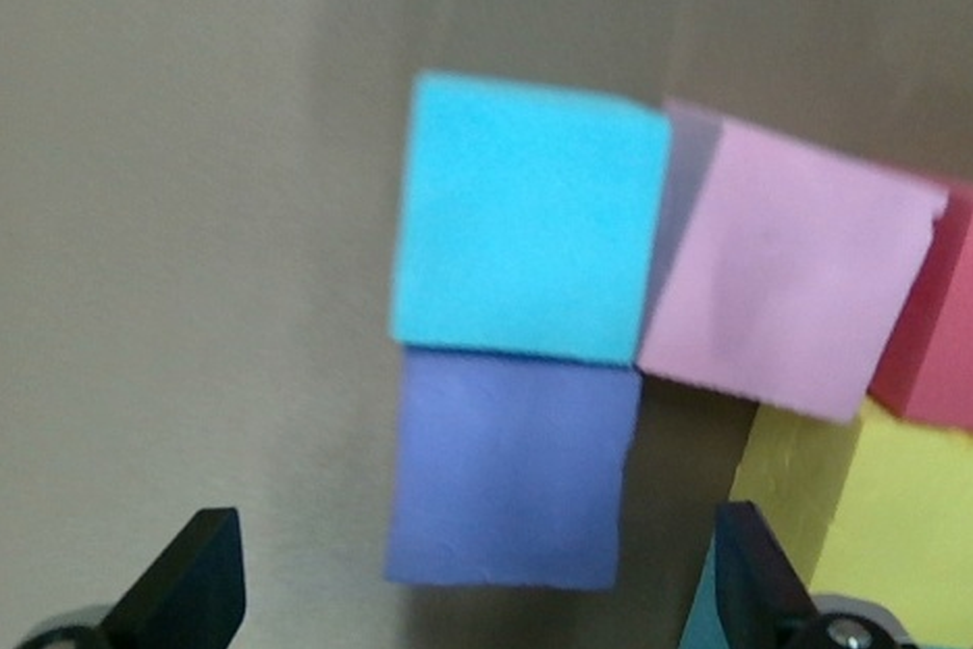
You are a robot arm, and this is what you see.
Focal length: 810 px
Question: Please say whether the purple block at pixel (x=512, y=444) is narrow enough for gripper fingers that open to 2.8 in.
Answer: Yes

Question: If the robot picked up the purple block at pixel (x=512, y=444) and carried it over to the light blue block at pixel (x=535, y=184), would it move up or down in the image?
Answer: Up

